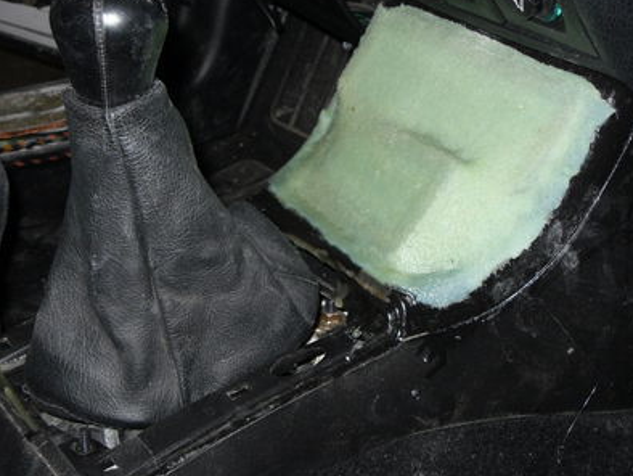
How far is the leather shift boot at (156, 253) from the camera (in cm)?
51.9
